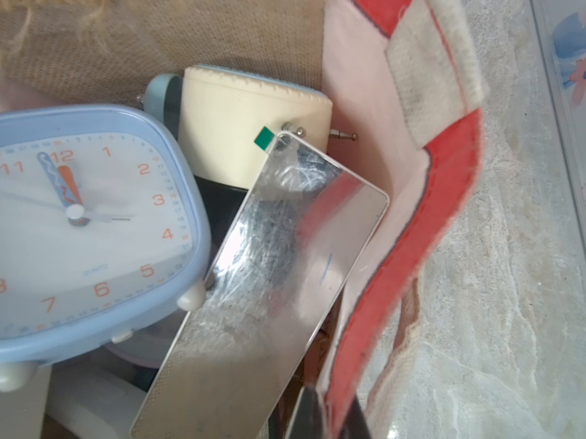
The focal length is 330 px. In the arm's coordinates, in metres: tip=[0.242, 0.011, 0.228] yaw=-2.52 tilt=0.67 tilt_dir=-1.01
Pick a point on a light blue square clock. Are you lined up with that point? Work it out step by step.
Light blue square clock: pixel (42, 231)
Spot straight below the gripper: (342, 405)
Error right in the image ≈ -0.115 m
Error up in the image ≈ 0.051 m
Image right, in the arm's axes = (cos(yaw), sin(yaw)) = (cos(-2.52), sin(-2.52)) = (-0.813, -0.582)
Image up, in the arm's axes = (-sin(yaw), cos(yaw)) = (0.582, -0.813)
Move = error right × image right + error up × image up = -0.115 × (-0.813, -0.582) + 0.051 × (0.582, -0.813) = (0.123, 0.025) m
Goal = tip + move = (0.242, 0.011) + (0.123, 0.025) = (0.365, 0.036) m
Distance to move = √(0.123² + 0.025²) = 0.126 m
Lined up (within 0.02 m)? 0.126 ≥ 0.02, so no
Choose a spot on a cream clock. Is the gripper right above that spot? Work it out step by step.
Cream clock: pixel (244, 115)
Spot straight below the gripper: (342, 405)
Error right in the image ≈ -0.048 m
Error up in the image ≈ 0.110 m
Image right, in the arm's axes = (cos(yaw), sin(yaw)) = (cos(-2.52), sin(-2.52)) = (-0.813, -0.582)
Image up, in the arm's axes = (-sin(yaw), cos(yaw)) = (0.582, -0.813)
Move = error right × image right + error up × image up = -0.048 × (-0.813, -0.582) + 0.110 × (0.582, -0.813) = (0.103, -0.061) m
Goal = tip + move = (0.242, 0.011) + (0.103, -0.061) = (0.345, -0.050) m
Distance to move = √(0.103² + (-0.061)²) = 0.120 m
Lined up (within 0.02 m)? 0.120 ≥ 0.02, so no
